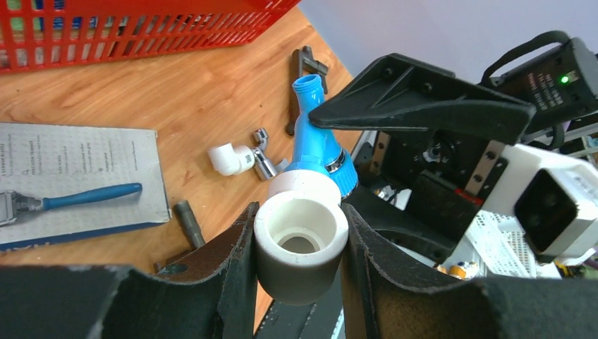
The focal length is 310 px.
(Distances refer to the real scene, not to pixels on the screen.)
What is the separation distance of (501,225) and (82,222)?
115.1 centimetres

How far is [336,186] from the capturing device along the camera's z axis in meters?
0.146

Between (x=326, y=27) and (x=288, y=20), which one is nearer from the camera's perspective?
(x=288, y=20)

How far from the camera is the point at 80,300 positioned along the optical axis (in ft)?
0.104

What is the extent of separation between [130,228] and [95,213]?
0.038 meters

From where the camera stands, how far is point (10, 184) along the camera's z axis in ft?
0.885

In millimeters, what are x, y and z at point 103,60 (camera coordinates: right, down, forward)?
(-248, -138, 372)

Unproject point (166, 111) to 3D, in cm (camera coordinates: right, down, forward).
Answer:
(-19.2, -8.4, 42.2)

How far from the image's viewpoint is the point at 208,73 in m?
0.488

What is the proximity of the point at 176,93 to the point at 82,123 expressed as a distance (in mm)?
130

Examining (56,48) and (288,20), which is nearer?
(56,48)

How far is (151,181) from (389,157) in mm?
264

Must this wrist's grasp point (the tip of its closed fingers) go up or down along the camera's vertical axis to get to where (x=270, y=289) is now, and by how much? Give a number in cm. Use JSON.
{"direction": "down", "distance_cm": 2.9}

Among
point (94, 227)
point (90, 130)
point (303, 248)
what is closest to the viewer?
point (303, 248)

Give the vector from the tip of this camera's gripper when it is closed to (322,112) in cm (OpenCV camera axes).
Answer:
(1.2, -5.3, 3.3)

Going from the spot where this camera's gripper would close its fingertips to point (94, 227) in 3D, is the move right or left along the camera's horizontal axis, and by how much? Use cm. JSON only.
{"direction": "left", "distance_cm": 20.7}

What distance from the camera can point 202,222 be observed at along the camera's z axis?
40.5 cm

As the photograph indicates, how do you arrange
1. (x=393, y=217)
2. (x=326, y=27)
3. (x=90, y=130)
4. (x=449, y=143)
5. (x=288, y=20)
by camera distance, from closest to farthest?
(x=449, y=143)
(x=393, y=217)
(x=90, y=130)
(x=288, y=20)
(x=326, y=27)

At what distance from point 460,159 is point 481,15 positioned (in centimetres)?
57.6

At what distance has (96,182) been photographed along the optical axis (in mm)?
313

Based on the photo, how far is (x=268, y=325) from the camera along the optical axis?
1.355 feet

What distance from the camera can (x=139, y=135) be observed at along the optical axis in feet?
1.166

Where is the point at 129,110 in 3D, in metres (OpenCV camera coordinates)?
(-0.225, -0.079, 0.389)

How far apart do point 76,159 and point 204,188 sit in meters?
0.151

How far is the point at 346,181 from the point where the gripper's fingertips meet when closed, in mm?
72

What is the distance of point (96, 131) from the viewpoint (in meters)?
0.326

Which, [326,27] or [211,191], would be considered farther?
[326,27]
